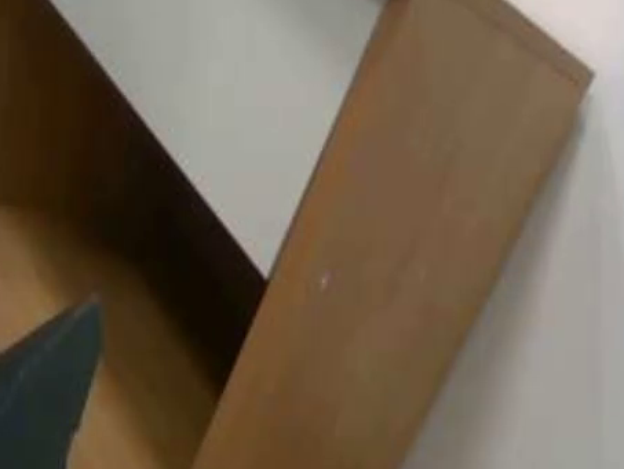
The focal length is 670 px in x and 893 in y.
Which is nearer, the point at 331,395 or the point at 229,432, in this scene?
the point at 229,432

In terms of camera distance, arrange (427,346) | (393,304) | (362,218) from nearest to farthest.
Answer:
(362,218)
(393,304)
(427,346)

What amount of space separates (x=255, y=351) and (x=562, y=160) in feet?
1.138

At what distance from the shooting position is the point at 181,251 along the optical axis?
0.813 meters

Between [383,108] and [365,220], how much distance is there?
6.5cm

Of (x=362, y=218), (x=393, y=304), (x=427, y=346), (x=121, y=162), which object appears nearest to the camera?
(x=362, y=218)

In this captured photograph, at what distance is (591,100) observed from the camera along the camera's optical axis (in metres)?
0.586

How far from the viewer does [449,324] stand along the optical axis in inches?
23.97

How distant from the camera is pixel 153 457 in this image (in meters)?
0.568

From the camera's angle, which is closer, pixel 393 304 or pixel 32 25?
pixel 393 304

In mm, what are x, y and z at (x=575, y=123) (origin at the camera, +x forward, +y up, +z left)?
(594, 75, -236)

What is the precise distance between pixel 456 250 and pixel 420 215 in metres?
0.087

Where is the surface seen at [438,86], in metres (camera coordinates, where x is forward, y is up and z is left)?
(0.390, 0.065, -0.074)

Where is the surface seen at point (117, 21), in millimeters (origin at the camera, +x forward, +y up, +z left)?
(460, 110, 133)

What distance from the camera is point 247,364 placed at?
15.79 inches

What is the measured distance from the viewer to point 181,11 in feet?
1.381

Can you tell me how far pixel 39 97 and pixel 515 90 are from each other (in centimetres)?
45.4

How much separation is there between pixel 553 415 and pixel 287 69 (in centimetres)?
38.7

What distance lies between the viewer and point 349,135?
355mm

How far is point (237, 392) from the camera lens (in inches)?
15.96

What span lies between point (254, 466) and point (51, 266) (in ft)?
1.039

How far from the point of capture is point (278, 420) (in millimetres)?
456

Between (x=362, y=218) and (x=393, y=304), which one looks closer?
(x=362, y=218)
